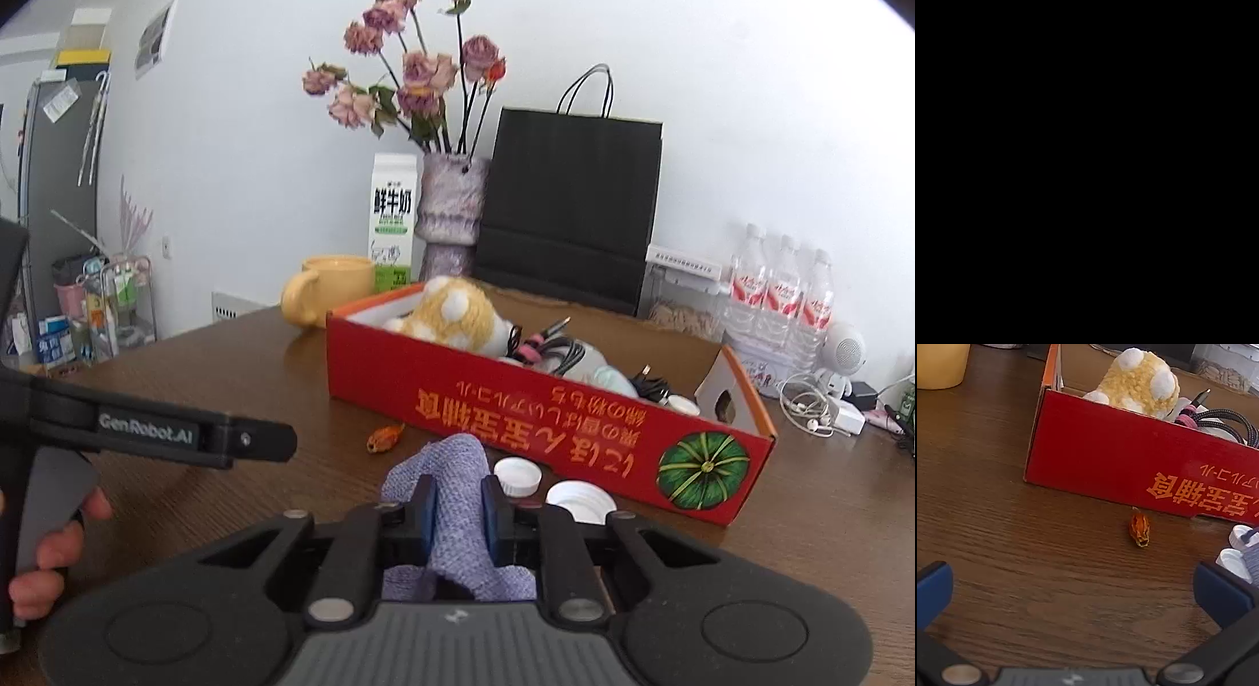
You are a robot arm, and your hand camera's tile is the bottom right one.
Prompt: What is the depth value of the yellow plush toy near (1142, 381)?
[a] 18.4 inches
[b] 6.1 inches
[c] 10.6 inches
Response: [c] 10.6 inches

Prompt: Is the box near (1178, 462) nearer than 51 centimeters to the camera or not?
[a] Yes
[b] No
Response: [a] Yes

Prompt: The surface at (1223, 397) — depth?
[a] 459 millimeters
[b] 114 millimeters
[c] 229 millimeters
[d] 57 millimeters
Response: [a] 459 millimeters

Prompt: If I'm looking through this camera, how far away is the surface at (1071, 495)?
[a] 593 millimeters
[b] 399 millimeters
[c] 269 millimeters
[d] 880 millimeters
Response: [c] 269 millimeters

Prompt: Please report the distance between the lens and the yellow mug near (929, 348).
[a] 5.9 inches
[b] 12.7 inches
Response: [b] 12.7 inches

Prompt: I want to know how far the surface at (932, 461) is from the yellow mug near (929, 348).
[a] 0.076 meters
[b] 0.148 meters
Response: [b] 0.148 meters

